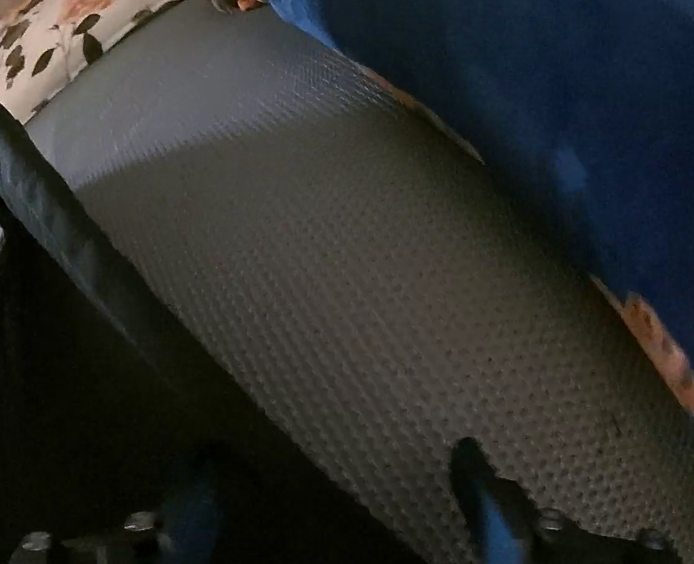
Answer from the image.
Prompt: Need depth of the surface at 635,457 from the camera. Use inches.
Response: about 4.1 inches

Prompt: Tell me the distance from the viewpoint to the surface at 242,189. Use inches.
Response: about 8.0 inches

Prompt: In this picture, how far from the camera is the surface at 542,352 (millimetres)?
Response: about 132 millimetres

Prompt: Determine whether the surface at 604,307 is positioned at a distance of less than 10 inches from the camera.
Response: yes

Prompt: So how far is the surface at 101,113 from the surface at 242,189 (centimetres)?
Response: about 27.3 centimetres

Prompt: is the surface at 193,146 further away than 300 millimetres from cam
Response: no

